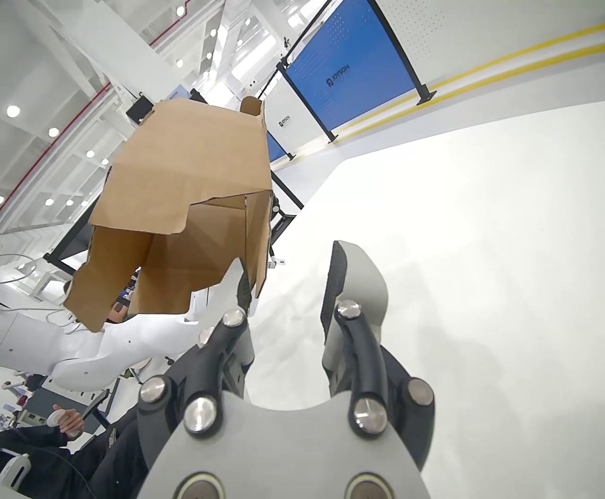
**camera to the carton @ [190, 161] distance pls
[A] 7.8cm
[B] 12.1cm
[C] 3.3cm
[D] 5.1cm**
B

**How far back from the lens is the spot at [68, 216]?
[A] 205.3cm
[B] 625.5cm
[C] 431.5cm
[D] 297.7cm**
C

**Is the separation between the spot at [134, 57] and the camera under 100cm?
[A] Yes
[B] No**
B

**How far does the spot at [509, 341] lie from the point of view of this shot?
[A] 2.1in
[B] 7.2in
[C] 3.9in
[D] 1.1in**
B

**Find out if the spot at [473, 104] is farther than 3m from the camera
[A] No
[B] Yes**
A

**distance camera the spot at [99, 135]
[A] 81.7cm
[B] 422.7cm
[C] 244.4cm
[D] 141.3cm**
B

